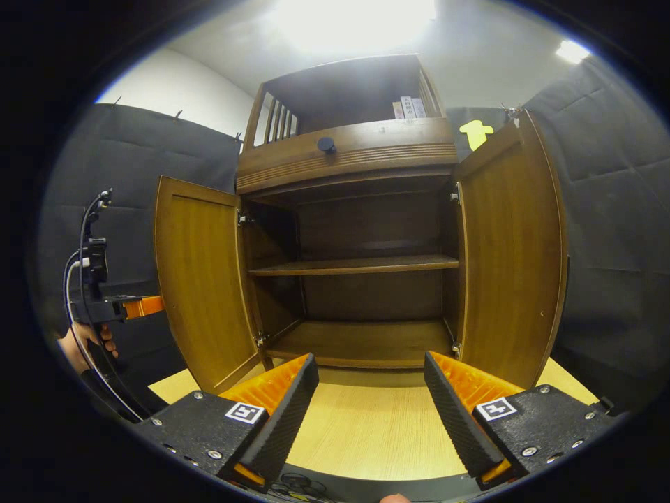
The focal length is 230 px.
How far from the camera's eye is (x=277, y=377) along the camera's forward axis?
11.2 cm

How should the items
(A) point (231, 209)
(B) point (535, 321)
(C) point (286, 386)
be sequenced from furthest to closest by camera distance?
(A) point (231, 209), (B) point (535, 321), (C) point (286, 386)

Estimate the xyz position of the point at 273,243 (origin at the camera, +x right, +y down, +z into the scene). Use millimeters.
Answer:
(-206, -30, 722)

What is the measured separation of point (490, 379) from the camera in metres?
0.077

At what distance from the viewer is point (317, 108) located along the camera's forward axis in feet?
2.519

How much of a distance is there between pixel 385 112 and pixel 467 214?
0.642 metres

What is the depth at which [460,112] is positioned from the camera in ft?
3.231

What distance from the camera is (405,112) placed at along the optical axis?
645 millimetres

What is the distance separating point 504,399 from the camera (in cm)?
5.2

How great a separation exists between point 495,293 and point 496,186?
19.5cm

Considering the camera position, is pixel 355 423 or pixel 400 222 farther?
pixel 400 222

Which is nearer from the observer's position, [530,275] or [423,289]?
[530,275]

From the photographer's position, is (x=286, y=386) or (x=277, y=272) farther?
(x=277, y=272)

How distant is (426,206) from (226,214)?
2.069 ft

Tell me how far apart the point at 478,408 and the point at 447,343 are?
0.595m

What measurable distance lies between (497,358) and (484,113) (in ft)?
4.961

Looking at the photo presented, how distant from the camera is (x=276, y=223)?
748 millimetres

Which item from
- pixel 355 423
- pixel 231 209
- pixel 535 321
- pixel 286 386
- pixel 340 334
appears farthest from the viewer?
pixel 340 334

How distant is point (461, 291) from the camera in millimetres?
435

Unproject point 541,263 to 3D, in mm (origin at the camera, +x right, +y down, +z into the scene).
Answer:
(223, 14, 166)

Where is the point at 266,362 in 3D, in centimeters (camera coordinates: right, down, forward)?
(-22.5, 38.0, 58.9)

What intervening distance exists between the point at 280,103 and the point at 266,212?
501 millimetres

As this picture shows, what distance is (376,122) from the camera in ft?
1.420
